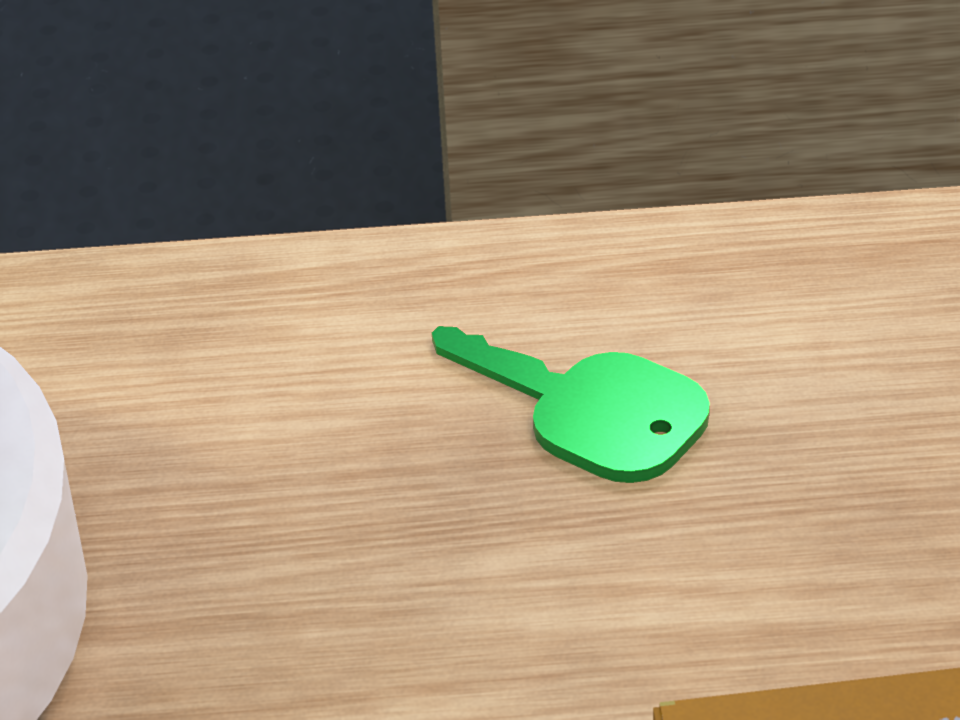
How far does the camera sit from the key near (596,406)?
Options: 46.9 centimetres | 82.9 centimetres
46.9 centimetres

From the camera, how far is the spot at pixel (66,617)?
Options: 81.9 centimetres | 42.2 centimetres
42.2 centimetres

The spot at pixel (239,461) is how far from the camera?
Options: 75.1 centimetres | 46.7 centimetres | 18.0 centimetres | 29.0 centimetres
46.7 centimetres

